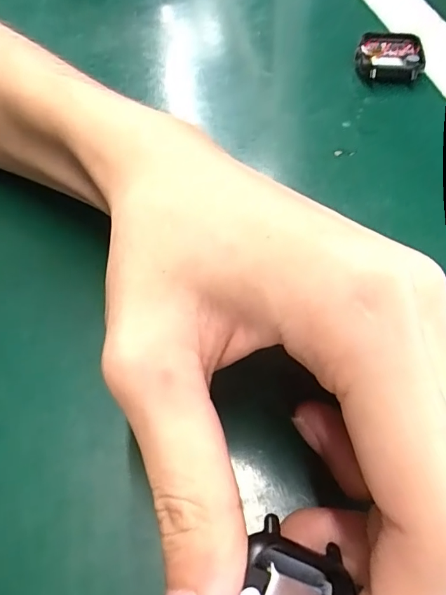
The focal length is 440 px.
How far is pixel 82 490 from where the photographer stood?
0.137m

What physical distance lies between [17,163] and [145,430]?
14.5cm

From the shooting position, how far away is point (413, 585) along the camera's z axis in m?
0.084

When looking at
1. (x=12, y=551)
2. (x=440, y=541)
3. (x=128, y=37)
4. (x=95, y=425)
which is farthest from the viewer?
(x=128, y=37)

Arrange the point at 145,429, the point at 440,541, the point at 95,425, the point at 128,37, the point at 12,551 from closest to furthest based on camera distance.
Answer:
the point at 440,541, the point at 145,429, the point at 12,551, the point at 95,425, the point at 128,37

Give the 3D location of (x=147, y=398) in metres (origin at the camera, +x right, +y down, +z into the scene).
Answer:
(-0.017, 0.023, 0.103)

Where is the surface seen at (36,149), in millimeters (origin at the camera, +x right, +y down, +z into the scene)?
(-74, -58, 175)

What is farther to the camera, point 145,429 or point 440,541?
point 145,429

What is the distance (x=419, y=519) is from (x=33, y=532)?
107mm

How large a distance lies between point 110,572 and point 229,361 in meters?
0.069

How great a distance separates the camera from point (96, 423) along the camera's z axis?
0.149 meters

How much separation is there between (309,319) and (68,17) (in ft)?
1.265

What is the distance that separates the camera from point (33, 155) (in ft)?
0.588

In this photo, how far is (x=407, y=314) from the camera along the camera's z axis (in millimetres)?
88

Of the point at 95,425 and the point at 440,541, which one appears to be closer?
the point at 440,541

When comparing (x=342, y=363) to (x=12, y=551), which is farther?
(x=12, y=551)

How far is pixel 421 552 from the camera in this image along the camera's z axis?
3.23 inches

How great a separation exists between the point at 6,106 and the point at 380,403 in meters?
0.175

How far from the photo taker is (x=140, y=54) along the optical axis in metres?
0.311

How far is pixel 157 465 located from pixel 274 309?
1.74 inches

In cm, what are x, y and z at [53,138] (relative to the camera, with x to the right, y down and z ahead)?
(-6.3, -5.9, 16.4)

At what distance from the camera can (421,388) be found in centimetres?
8.3

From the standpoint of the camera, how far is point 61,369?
0.162 meters
